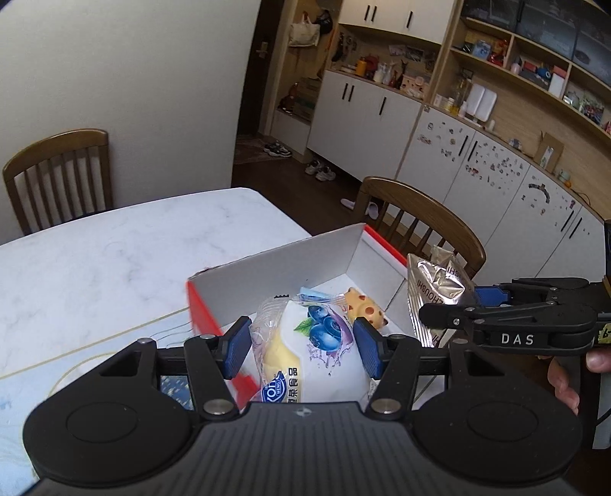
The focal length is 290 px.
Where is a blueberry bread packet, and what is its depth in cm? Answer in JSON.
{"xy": [309, 355], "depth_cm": 12.3}
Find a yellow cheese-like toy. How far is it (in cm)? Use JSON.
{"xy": [363, 309], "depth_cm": 37.8}
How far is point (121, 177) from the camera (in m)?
0.997
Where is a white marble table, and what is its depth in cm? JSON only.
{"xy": [114, 260], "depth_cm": 40.3}
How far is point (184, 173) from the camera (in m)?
1.205
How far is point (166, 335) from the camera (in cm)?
33.6
